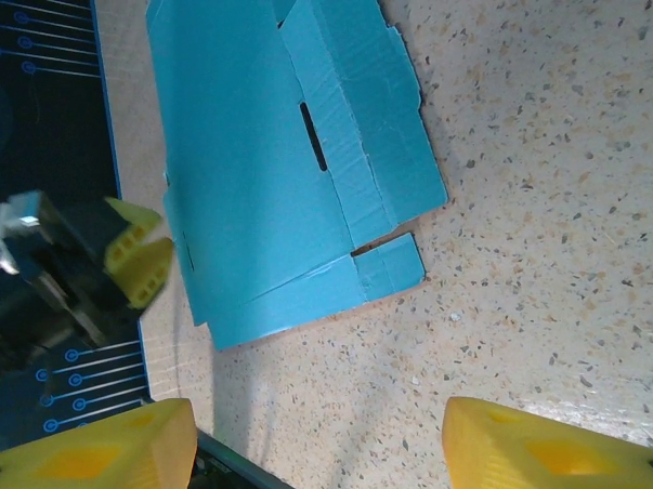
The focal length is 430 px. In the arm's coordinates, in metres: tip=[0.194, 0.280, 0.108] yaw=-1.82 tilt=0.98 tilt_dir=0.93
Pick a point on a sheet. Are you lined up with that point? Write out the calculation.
Sheet: pixel (277, 162)
Going straight down, the gripper lands at: (542, 337)
Gap right in the image ≈ -0.154 m
Gap up in the image ≈ 0.073 m
Image right, in the arm's axes = (cos(yaw), sin(yaw)) = (cos(-1.82), sin(-1.82)) = (-0.247, -0.969)
Image up, in the arm's axes = (-sin(yaw), cos(yaw)) = (0.969, -0.247)
Move = gap right · image right + gap up · image up = -0.154 · (-0.247, -0.969) + 0.073 · (0.969, -0.247) = (0.109, 0.131) m
Goal = tip + move = (0.194, 0.280) + (0.109, 0.131) = (0.303, 0.411) m
Length of the move = √(0.109² + 0.131²) = 0.170 m
Lined up (within 0.02 m)? 0.170 ≥ 0.02, so no
